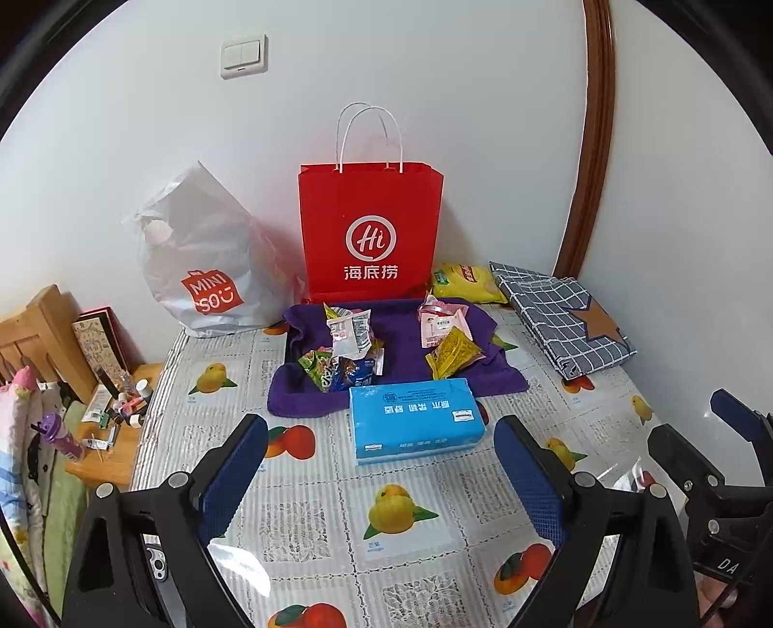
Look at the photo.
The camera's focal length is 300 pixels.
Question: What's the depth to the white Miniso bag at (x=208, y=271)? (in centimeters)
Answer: 39.6

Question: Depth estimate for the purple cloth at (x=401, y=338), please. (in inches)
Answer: 20.2

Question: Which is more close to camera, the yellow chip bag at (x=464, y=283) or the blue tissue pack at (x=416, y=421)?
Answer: blue tissue pack

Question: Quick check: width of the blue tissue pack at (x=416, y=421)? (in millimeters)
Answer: 91

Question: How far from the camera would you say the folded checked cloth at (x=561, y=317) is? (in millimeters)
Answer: 564

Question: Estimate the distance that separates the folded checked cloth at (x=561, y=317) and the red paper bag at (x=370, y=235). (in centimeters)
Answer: 44.0

